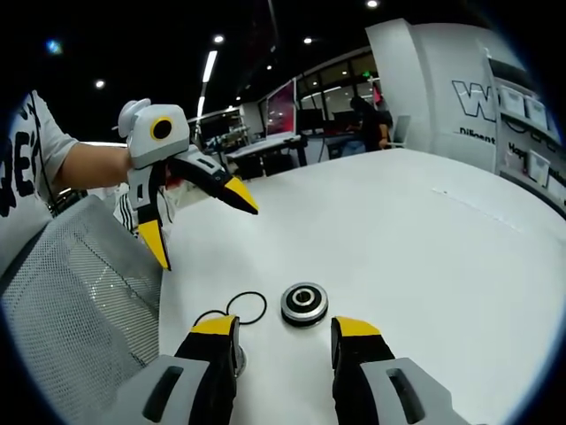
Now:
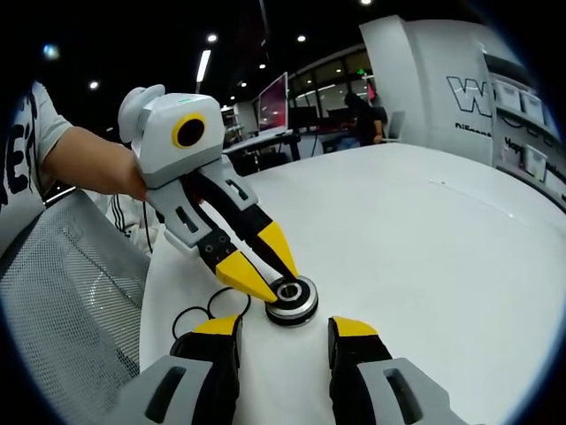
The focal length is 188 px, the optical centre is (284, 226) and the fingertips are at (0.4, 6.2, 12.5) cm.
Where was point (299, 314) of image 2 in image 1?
[312, 316]
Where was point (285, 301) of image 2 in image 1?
[299, 305]
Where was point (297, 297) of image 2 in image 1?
[310, 302]
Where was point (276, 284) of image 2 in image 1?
[291, 290]
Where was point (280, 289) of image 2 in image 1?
[295, 295]
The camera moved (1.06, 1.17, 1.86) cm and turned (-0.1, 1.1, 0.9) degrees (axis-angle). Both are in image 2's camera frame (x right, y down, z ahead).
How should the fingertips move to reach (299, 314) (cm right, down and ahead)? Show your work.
Same point in image 1: (312, 316)
Lens distortion: too large to triangulate
Depth ≈ 12.3 cm
Right of the camera ≈ 1.1 cm
Down from the camera ≈ 6.3 cm
Offset = (right, down, depth) − fingertips = (1.1, 6.3, 12.3) − (0.4, 6.2, 12.5) = (0.7, 0.1, -0.2) cm
Between the fingers? yes
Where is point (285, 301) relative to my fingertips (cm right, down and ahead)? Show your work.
Same point in image 1: (299, 305)
Lens distortion: too large to triangulate
Depth ≈ 13.1 cm
Right of the camera ≈ 0.0 cm
Down from the camera ≈ 5.6 cm
Offset = (right, down, depth) − fingertips = (0.0, 5.6, 13.1) − (0.4, 6.2, 12.5) = (-0.4, -0.6, 0.6) cm
Between the fingers? maybe
